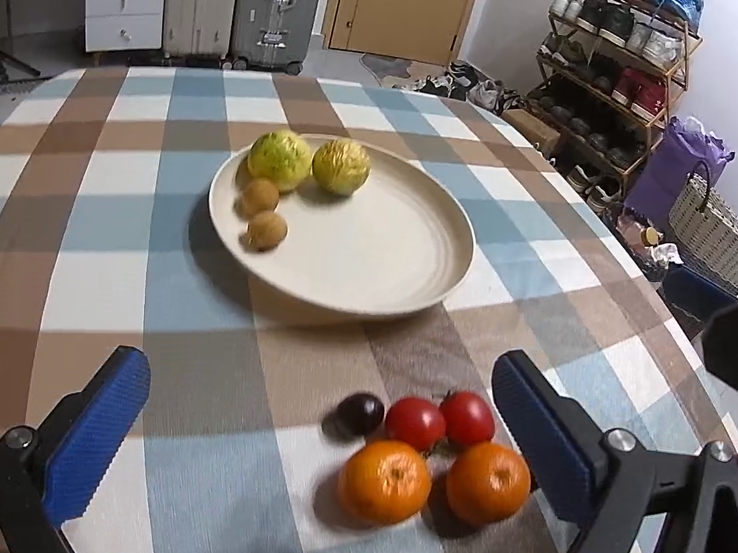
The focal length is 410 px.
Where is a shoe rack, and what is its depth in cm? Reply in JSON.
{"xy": [604, 48], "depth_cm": 154.3}
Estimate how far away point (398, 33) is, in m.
2.945
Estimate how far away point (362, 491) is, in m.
0.167
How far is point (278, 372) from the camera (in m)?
0.244
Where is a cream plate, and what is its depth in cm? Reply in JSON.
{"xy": [392, 248], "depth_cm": 34.4}
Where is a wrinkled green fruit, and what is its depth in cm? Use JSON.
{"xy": [281, 157], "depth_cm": 34.3}
